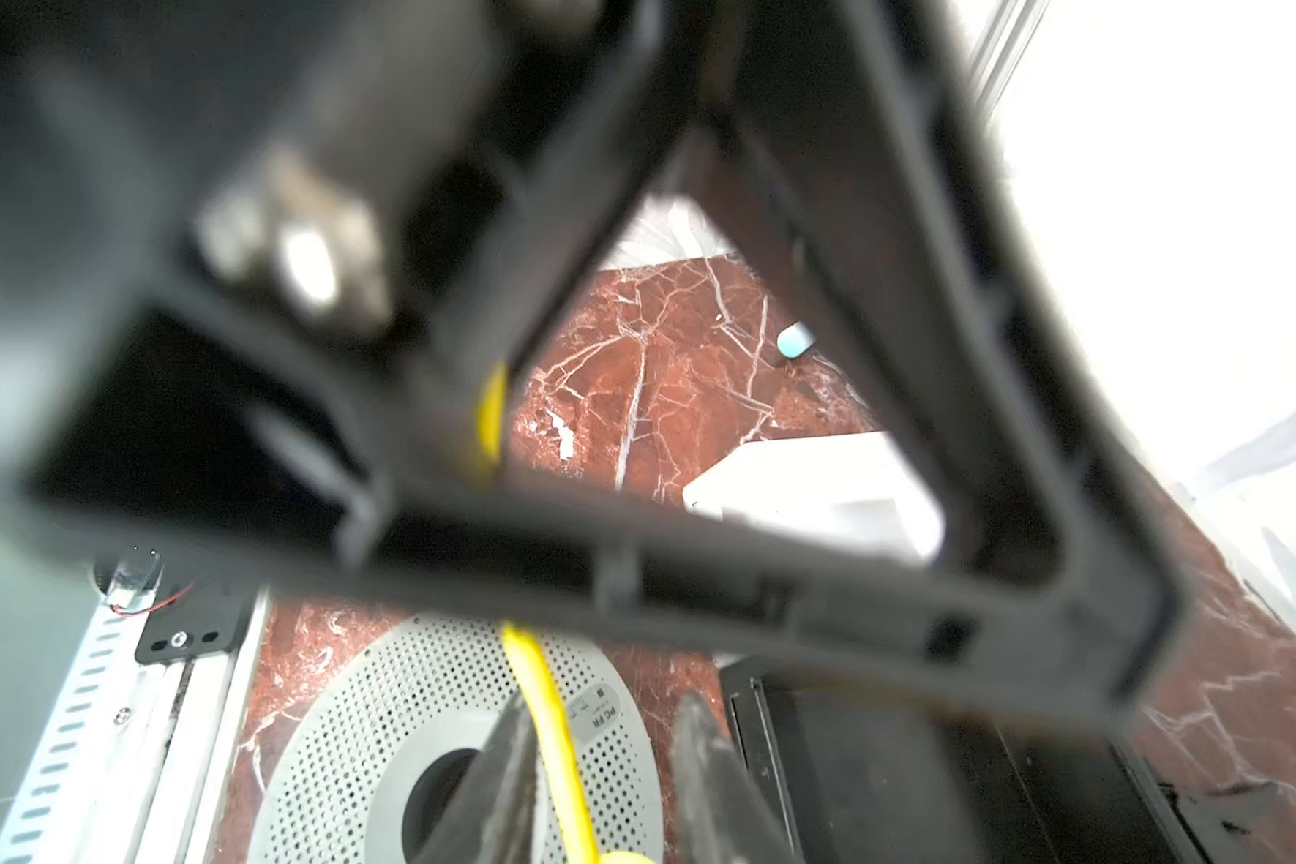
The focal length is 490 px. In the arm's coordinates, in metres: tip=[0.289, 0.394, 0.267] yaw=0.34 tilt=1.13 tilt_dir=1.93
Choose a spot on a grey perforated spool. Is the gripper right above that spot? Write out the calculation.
Grey perforated spool: at (421, 694)
Spot straight below the gripper: (611, 791)
Offset right in the image: about -0.104 m
Offset up in the image: about 0.042 m
Image right, in the arm's axes = (cos(yaw), sin(yaw)) = (cos(0.34), sin(0.34)) = (0.943, 0.333)
Image up, in the arm's axes = (-sin(yaw), cos(yaw)) = (-0.333, 0.943)
Move = offset right * image right + offset up * image up = -0.104 * (0.943, 0.333) + 0.042 * (-0.333, 0.943) = (-0.112, 0.005) m
Goal = tip + move = (0.289, 0.394) + (-0.112, 0.005) = (0.177, 0.399) m
Length of the move = sqrt((-0.112)^2 + 0.005^2) = 0.112 m
Lined up (within 0.02 m)? 0.112 >= 0.02, so no
